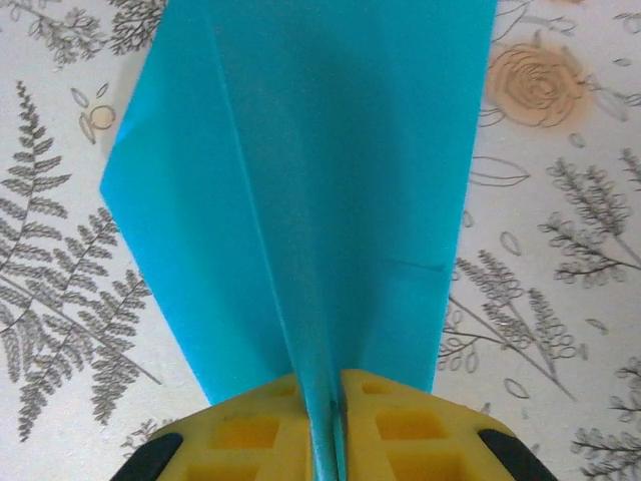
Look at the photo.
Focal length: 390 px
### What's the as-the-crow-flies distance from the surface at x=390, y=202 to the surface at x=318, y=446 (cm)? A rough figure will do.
~6cm.

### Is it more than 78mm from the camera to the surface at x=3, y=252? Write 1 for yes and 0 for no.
1

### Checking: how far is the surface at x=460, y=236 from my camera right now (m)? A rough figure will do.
~0.10m.

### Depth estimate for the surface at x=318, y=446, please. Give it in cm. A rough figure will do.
~7cm.

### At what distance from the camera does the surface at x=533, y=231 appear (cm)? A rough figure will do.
~10cm.

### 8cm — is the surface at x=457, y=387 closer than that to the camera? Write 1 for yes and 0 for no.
0

